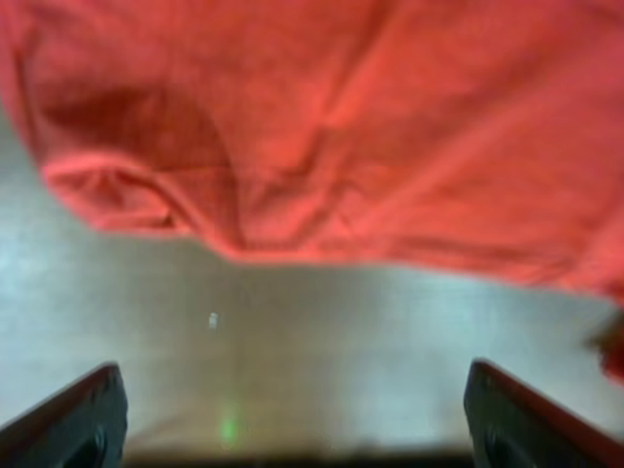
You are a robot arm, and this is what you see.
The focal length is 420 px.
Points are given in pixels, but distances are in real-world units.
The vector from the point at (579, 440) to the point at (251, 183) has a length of 6.9 inches.
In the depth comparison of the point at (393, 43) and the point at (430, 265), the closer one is the point at (393, 43).
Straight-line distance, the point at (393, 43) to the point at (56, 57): 5.6 inches.
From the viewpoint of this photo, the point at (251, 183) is 8.3 inches away.
